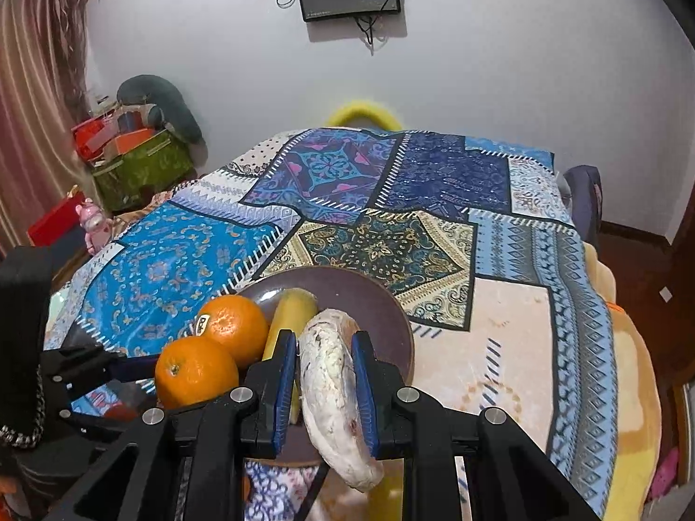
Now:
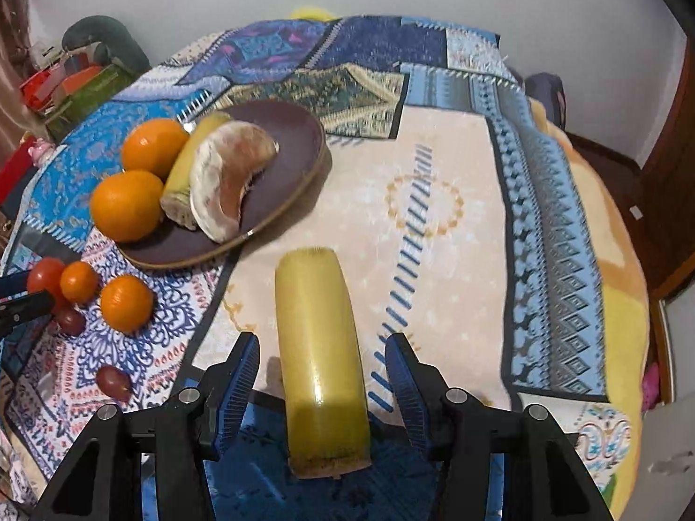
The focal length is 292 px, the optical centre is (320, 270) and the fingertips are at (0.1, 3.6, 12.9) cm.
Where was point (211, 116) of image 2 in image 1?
[292, 283]
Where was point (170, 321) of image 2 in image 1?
[270, 507]
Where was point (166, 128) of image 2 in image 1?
[248, 312]
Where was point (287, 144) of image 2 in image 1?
[377, 342]
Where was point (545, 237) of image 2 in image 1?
[579, 427]
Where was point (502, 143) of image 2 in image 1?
[560, 324]
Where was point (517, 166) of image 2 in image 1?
[569, 352]
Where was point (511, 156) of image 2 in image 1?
[566, 341]
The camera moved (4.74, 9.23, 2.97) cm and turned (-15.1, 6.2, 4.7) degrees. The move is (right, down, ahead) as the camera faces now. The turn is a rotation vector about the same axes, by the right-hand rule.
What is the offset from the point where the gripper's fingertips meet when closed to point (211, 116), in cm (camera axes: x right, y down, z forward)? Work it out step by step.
In image 1: (292, 283)
Lens distortion: too large to triangulate
Estimated depth ~ 21.7 cm
Right of the camera ~ -9.5 cm
Down from the camera ~ -13.5 cm
Offset = (right, down, depth) - fingertips = (-9.5, -13.5, 21.7) - (0.1, 3.6, 12.9) = (-9.6, -17.1, 8.8) cm
Would closing now pinch that exact spot? no
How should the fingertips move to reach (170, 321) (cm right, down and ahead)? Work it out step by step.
In image 1: (270, 507)
Lens distortion: too large to triangulate
Estimated depth ~ 15.4 cm
Right of the camera ~ -8.8 cm
Down from the camera ~ 3.1 cm
Offset = (right, down, depth) - fingertips = (-8.8, 3.1, 15.4) - (0.1, 3.6, 12.9) = (-8.9, -0.5, 2.5) cm
Would closing now pinch that exact spot? no
